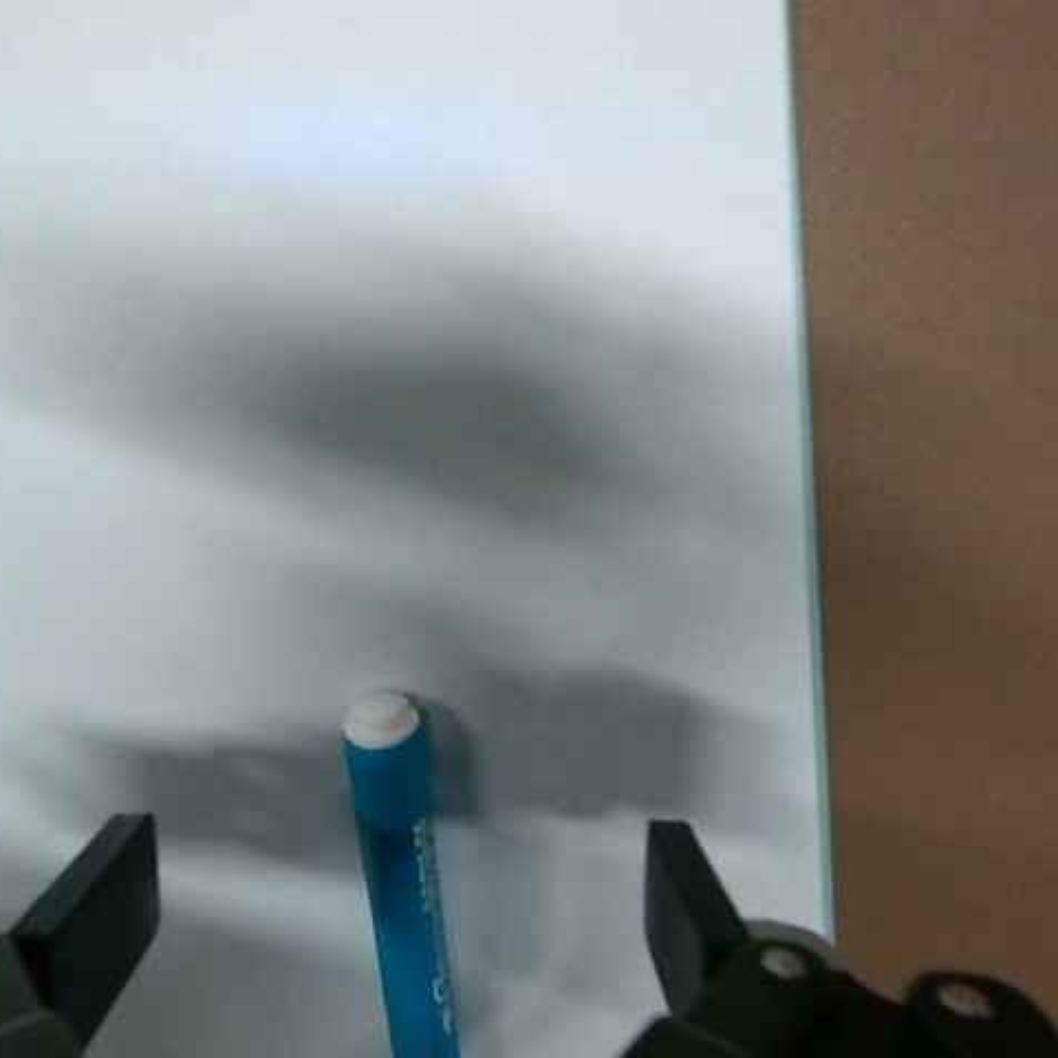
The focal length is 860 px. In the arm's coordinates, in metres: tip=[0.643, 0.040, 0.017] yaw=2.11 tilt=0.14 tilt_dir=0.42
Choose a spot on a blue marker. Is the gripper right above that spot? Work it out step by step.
Blue marker: at (400, 884)
Where the gripper would land: (411, 826)
Gap right in the picture ≈ -0.002 m
Gap up in the picture ≈ -0.014 m
Picture right, in the arm's axes = (cos(yaw), sin(yaw)) = (cos(2.11), sin(2.11)) = (-0.513, 0.858)
Picture up, in the arm's axes = (-sin(yaw), cos(yaw)) = (-0.858, -0.513)
Move = gap right * picture right + gap up * picture up = -0.002 * (-0.513, 0.858) + (-0.014) * (-0.858, -0.513) = (0.013, 0.005) m
New position = tip + move = (0.643, 0.040) + (0.013, 0.005) = (0.656, 0.045) m
Distance to move = sqrt(0.013^2 + 0.005^2) = 0.014 m
Lined up (within 0.02 m)? 0.014 < 0.02, so yes
